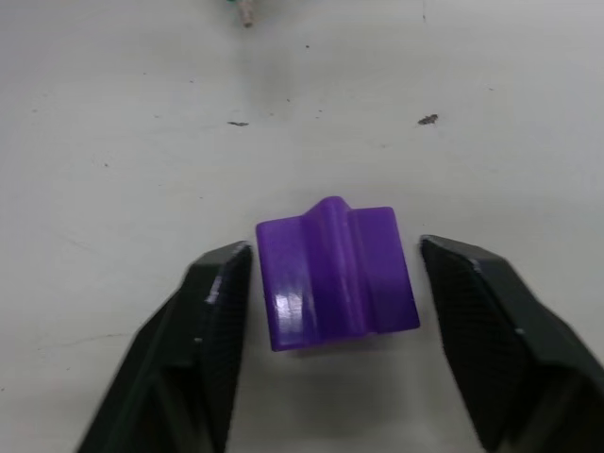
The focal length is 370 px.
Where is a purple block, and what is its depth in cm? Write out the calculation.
Location: (334, 268)
Edge pixels: (263, 281), (403, 257)
Size in the image = √((403 - 263)² + (281 - 257)²) = 142 px
Physical size ≈ 3.5 cm
Depth = focal length × physical size / size in the image = 370 × 3.5 / 142 = 9.1 cm
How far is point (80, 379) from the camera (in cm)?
9.2
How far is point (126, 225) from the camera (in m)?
0.10
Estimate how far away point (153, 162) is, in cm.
11.1
